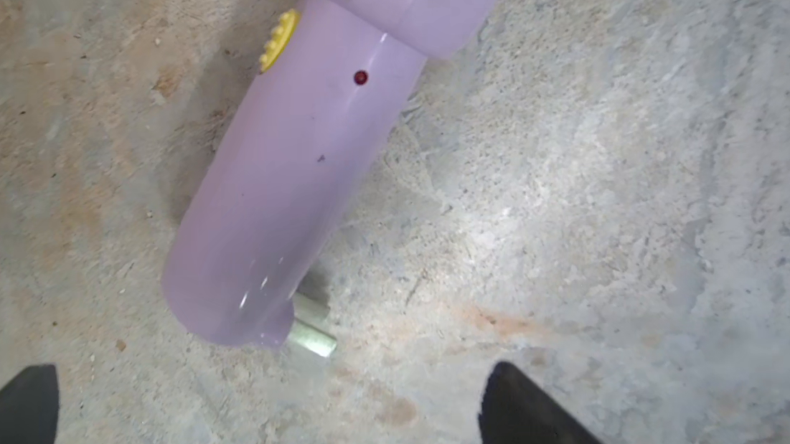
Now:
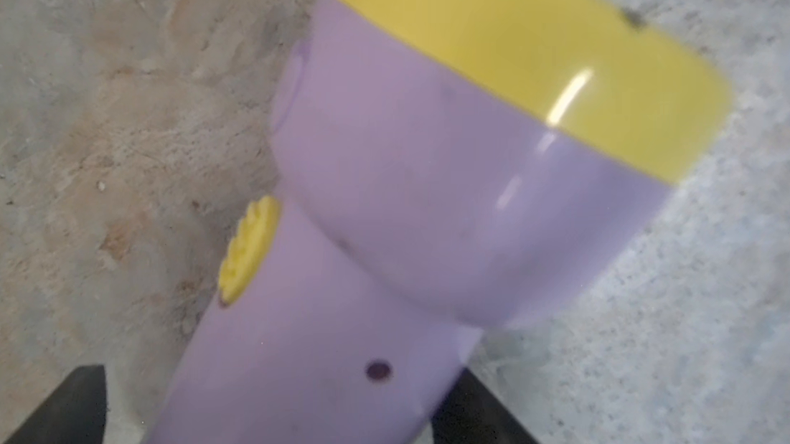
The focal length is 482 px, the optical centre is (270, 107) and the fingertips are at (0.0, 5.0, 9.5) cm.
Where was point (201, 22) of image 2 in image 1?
out of view
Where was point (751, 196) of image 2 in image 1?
[571, 32]
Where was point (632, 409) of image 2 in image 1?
[507, 176]
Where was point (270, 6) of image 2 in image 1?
out of view
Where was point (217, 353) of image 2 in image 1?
[263, 91]
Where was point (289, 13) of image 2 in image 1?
out of view
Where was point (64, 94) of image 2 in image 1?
out of view
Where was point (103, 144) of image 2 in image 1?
[161, 9]
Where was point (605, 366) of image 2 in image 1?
[491, 148]
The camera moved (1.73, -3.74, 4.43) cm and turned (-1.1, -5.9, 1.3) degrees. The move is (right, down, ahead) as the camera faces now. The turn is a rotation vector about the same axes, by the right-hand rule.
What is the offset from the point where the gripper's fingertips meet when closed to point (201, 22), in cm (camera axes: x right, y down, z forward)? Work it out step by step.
In image 1: out of view, so can't triangulate
Depth ≈ 9.4 cm
Right of the camera ≈ -1.3 cm
Down from the camera ≈ -1.5 cm
Offset = (right, down, depth) - fingertips = (-1.3, -1.5, 9.4) - (0.0, 5.0, 9.5) = (-1.3, -6.5, -0.1) cm
Between the fingers? no
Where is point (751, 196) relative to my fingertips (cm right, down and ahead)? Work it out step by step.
In image 1: (571, 32)
Lens distortion: small
Corrected for the turn = (571, 32) rotated by (1.1, 5.9, -1.3) degrees = (644, 9)
Parallax in y = 9 - 196 = -187 px
Pixels from centre = 9 - 107 = -98 px
Depth = (focal length × move down - pixels from centre × move ahead) / parallax = (482 × (-3.74) - (-98) × 4.43) / (-187) = (-1802.68 - (-434.14)) / (-187) = -1368.54 / (-187) = 7.3 cm
Right of the camera = (x - centre x) × depth / focal length = (751 - 270) × 7.3 / 482 = 7.3 cm
Down from the camera = (y - centre y) × depth / focal length = (196 - 107) × 7.3 / 482 = 1.3 cm
Offset = (right, down, depth) - fingertips = (7.3, 1.3, 7.3) - (0.0, 5.0, 9.5) = (7.3, -3.7, -2.2) cm
Between the fingers? no
